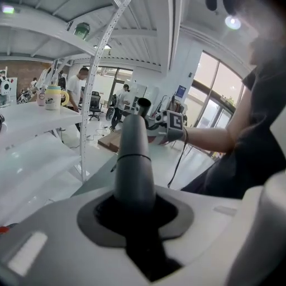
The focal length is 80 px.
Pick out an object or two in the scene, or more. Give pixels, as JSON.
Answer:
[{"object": "tube", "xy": [132, 161]}]

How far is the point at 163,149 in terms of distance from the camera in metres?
2.453

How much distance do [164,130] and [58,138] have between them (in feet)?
3.415

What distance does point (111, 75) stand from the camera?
129.16 inches

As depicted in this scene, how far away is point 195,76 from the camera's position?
2736 mm

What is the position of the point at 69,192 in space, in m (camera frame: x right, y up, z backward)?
(-0.786, -0.560, -0.633)

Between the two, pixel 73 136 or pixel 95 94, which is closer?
pixel 73 136

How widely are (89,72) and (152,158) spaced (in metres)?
1.784

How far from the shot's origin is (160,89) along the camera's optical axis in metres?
3.055

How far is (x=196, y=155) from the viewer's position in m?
3.296

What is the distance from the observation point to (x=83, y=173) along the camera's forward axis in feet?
2.398

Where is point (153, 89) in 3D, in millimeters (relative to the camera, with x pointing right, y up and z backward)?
(441, 2084, -2948)

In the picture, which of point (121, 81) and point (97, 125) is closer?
point (97, 125)

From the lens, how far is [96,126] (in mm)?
2678

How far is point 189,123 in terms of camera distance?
3626 mm

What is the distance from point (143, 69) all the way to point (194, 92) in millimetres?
2362

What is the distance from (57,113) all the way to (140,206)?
0.641 meters

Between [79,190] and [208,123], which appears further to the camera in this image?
[208,123]
